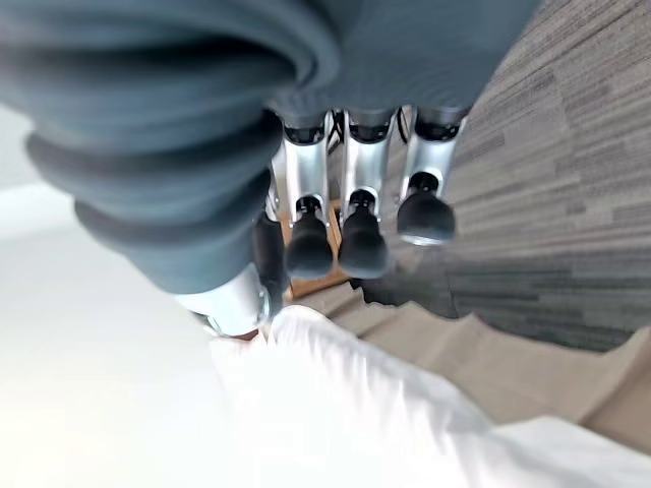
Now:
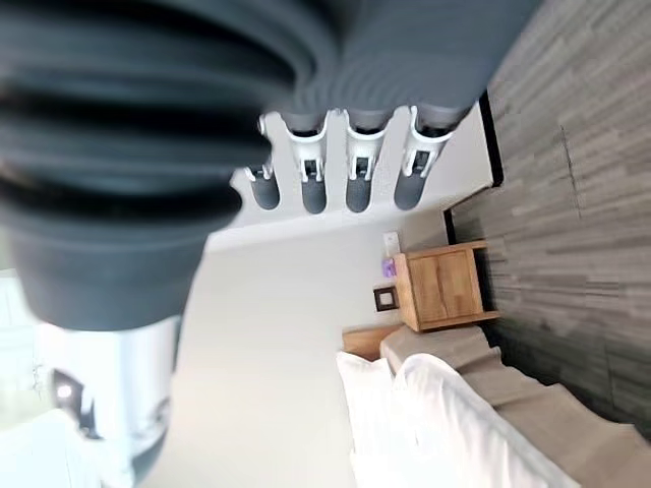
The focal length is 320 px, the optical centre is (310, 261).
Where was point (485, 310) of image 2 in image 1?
hidden
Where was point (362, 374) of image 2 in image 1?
[242, 356]
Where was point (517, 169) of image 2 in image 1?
hidden
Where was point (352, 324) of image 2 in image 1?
hidden
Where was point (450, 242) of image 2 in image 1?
hidden
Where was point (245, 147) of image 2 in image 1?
on the gripper
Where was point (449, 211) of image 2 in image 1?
hidden
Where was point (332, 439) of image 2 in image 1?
[222, 435]
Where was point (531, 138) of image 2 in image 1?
hidden
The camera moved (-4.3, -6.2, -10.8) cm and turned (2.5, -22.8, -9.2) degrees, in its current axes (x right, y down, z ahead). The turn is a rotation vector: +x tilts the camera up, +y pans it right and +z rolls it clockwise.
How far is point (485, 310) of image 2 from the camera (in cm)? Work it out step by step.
Same point in image 1: hidden, so can't triangulate
Estimated depth ~ 137.0 cm
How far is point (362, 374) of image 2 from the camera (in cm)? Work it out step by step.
Same point in image 1: (242, 356)
Lens distortion: small
Without the rotation = (242, 356) rotated by (-2.5, 22.8, 9.2) degrees = (355, 368)
Shift in x = 355 - 362 = -7 px, too small to triangulate
Estimated depth ~ 132.8 cm
